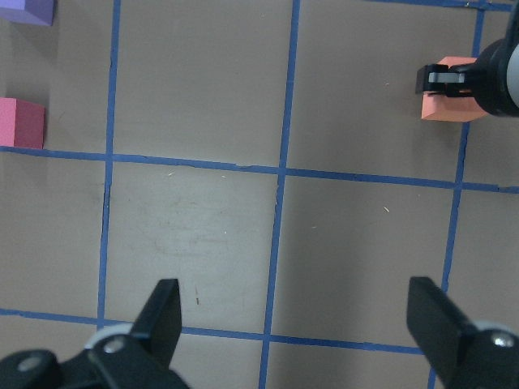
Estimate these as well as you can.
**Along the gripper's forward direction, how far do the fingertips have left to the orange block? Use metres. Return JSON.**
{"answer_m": 0.313}

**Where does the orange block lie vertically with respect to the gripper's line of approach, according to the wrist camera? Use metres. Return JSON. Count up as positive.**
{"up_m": 0.078}

